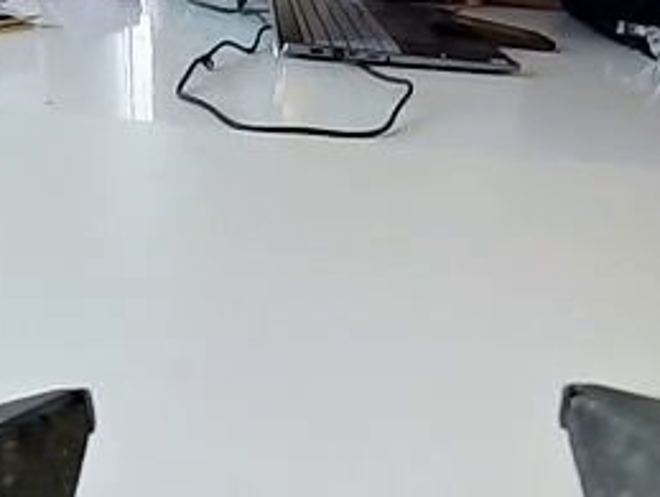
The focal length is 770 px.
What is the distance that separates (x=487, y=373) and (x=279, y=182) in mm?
208

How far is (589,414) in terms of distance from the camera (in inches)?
3.65

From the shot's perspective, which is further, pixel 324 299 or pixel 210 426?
pixel 324 299

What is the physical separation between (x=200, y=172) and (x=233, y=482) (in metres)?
0.265

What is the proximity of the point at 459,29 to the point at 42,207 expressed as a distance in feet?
2.048

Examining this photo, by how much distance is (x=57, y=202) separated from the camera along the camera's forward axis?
0.400 metres

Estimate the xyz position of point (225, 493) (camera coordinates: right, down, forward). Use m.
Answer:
(-0.031, 0.072, 0.221)

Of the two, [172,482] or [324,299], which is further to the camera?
[324,299]

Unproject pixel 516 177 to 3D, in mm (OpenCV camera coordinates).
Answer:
(120, -45, 507)

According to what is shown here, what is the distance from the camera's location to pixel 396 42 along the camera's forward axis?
80.9 centimetres

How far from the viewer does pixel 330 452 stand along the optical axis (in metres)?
0.242

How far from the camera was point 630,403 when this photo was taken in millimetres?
87

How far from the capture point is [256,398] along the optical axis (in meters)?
0.265

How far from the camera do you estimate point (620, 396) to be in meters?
0.092

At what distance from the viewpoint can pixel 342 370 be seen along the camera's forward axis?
0.942ft

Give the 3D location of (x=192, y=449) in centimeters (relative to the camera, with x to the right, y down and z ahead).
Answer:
(-4.4, 6.3, 23.8)

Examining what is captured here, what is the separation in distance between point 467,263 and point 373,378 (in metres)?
0.120

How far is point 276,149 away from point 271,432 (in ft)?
0.954

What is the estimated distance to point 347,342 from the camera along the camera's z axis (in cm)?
30.5

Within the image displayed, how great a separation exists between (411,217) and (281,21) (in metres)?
0.461
